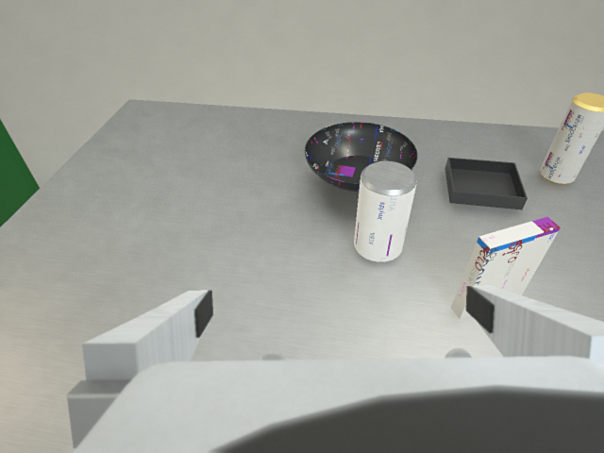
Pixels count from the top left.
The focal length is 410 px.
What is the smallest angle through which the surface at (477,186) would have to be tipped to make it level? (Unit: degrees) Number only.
0

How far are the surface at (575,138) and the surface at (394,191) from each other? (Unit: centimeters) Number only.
34.2

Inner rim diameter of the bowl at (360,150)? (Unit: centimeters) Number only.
17.6

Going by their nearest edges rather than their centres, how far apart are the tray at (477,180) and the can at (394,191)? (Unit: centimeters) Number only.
12.0

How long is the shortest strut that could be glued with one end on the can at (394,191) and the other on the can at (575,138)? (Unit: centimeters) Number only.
29.3

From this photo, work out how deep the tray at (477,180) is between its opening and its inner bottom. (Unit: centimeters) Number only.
2.0

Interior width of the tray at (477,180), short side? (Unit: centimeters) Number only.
8.8

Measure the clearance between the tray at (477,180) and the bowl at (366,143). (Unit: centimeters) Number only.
6.0

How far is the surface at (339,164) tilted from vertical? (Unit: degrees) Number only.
89

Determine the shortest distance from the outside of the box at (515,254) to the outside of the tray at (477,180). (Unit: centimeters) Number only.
15.8

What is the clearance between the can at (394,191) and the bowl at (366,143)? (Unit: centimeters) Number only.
4.4

